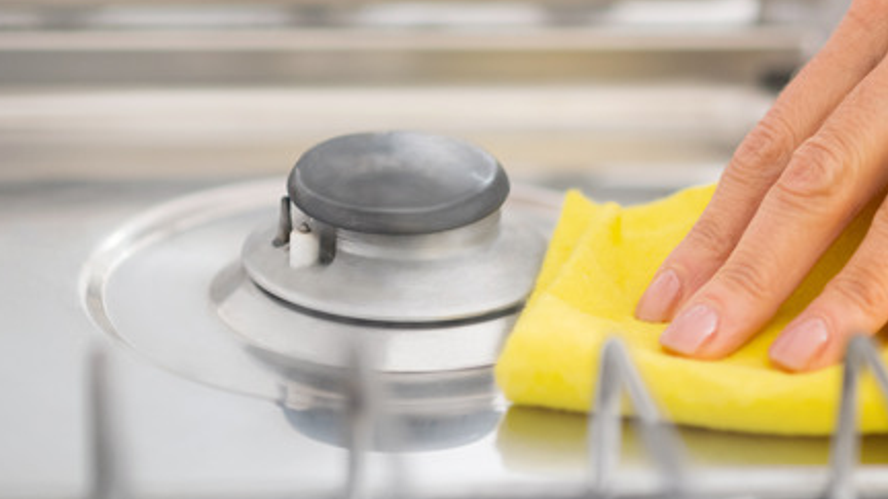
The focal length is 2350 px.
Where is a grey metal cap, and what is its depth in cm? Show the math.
Location: (397, 183)
Edges: (290, 181), (510, 185)
Size in pixels = √((510 - 290)² + (185 - 181)²) = 220 px
True size ≈ 5.7 cm
Depth = focal length · true size / size in pixels = 2350 · 5.7 / 220 = 60.9 cm
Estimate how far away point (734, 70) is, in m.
0.801
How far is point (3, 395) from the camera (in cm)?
55.7
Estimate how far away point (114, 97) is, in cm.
76.9
